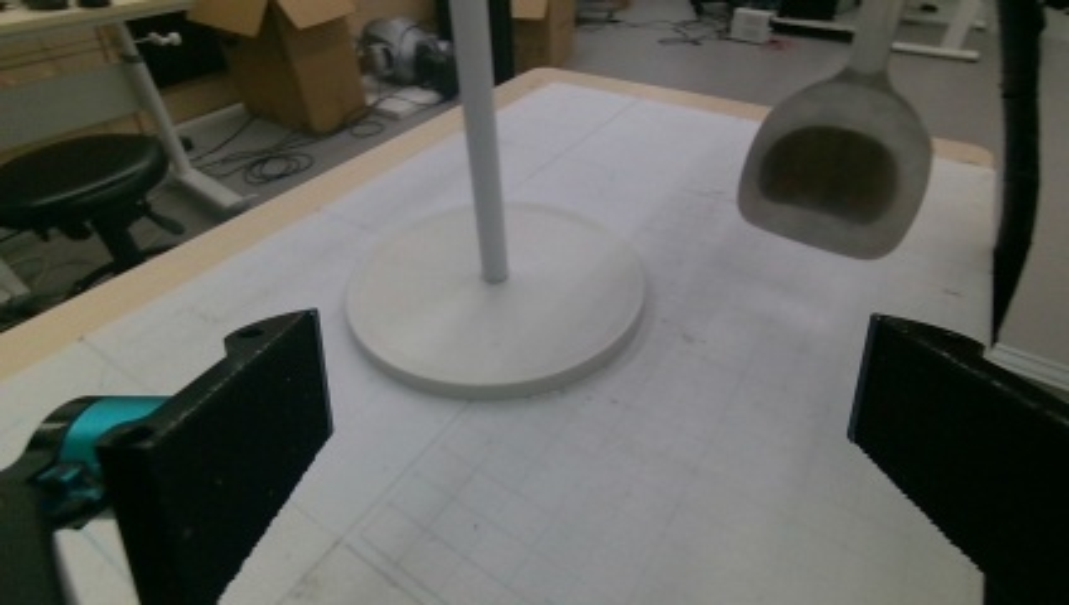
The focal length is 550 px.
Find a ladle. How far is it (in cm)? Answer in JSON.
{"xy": [835, 170], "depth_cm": 27.4}
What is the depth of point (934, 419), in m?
0.065
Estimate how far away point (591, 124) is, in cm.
62.6
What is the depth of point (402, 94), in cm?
236.0
